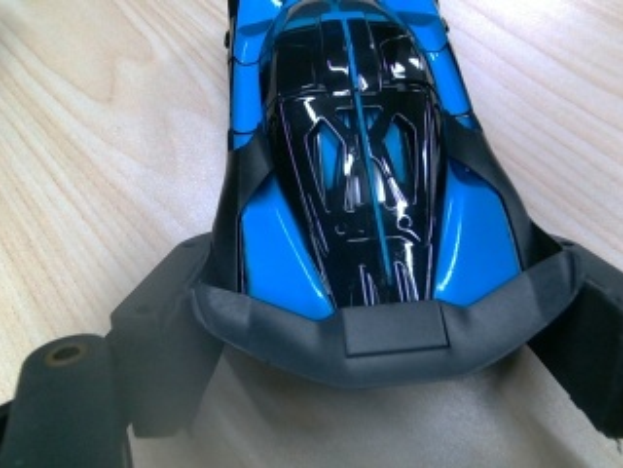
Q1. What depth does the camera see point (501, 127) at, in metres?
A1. approx. 0.131 metres

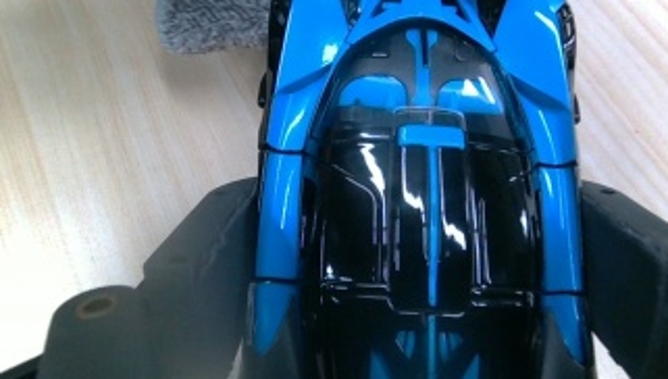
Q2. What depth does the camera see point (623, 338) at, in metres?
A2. approx. 0.068 metres

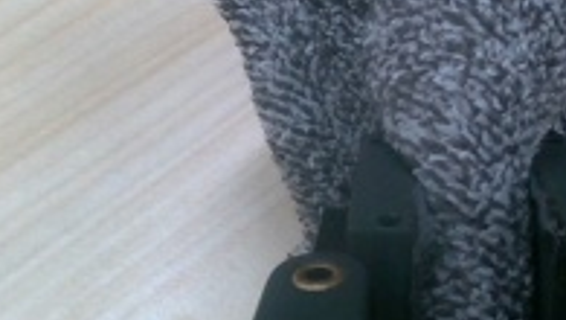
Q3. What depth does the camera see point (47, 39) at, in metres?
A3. approx. 0.202 metres

